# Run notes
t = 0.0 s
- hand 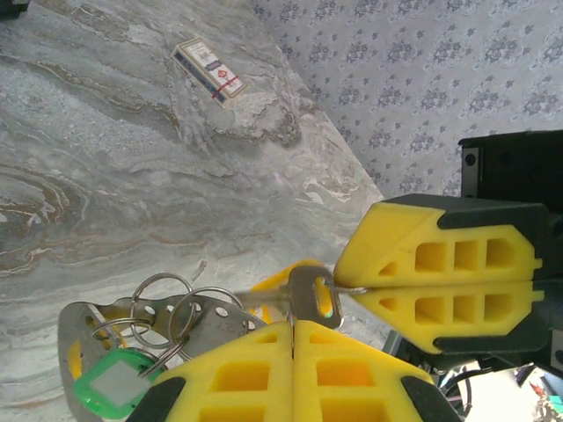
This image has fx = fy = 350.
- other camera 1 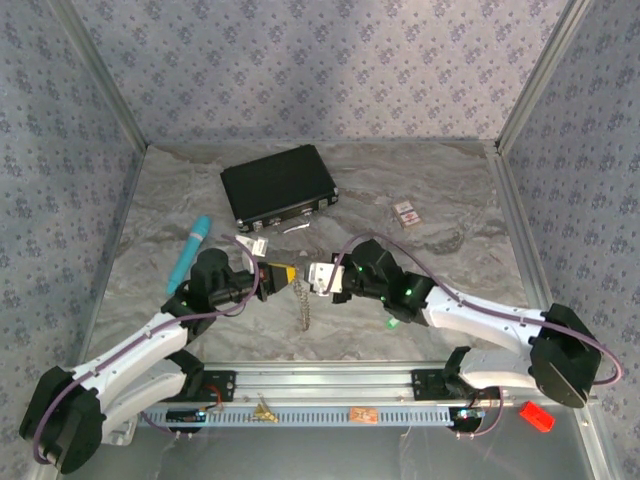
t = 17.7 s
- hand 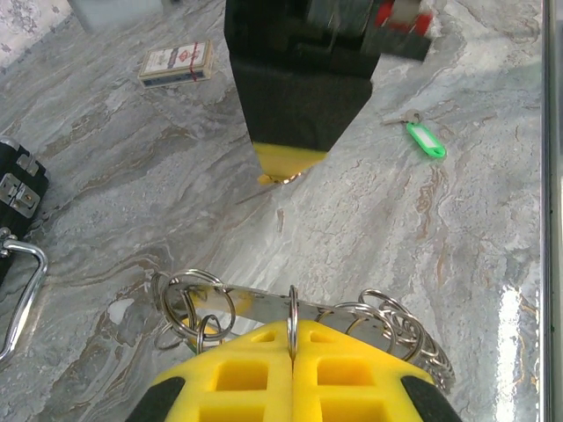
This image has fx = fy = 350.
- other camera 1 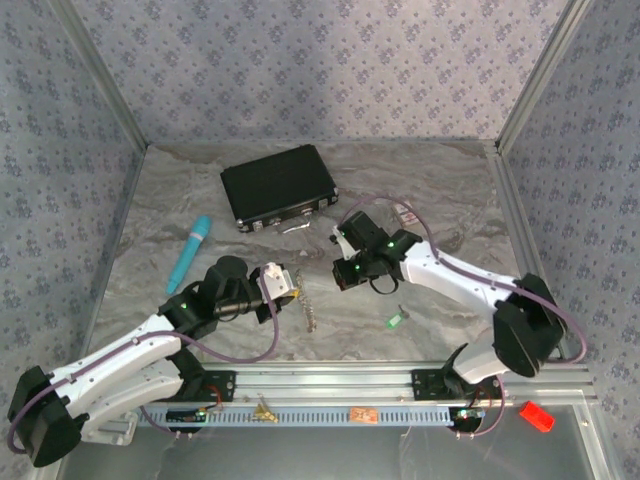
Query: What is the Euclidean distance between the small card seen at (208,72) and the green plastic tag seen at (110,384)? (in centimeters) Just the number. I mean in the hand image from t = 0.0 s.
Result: 38.6
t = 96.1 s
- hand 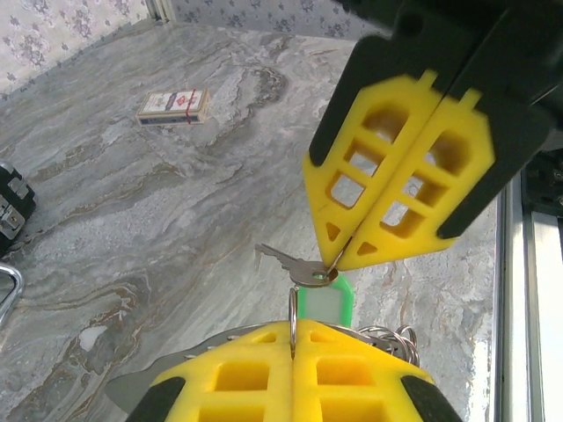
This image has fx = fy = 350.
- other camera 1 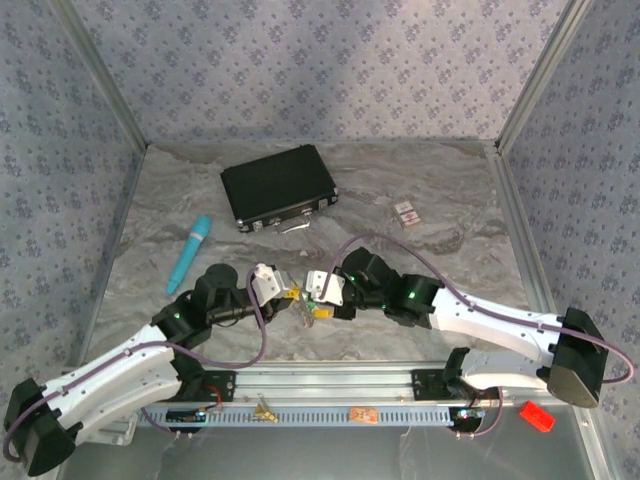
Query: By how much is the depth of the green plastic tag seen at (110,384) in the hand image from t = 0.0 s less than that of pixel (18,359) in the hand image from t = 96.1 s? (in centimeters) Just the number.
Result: 14.7
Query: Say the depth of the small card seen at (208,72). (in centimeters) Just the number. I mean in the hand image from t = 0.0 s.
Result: 42.6
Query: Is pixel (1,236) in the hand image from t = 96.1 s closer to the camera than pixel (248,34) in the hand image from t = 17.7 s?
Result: no
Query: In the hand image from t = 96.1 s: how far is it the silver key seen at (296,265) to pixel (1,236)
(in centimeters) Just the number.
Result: 33.8
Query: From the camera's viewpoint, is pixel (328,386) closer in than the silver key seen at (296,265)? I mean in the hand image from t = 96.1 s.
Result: yes
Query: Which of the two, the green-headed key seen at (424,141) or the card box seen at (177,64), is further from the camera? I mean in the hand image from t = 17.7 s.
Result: card box
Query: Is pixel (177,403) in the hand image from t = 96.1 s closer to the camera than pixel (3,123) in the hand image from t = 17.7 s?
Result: yes
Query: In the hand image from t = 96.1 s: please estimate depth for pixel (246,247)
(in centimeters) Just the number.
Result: 32.3
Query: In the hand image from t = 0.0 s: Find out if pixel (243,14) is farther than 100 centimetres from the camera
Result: no
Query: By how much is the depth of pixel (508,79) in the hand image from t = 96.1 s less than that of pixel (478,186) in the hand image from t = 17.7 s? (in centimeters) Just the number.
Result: 20.7
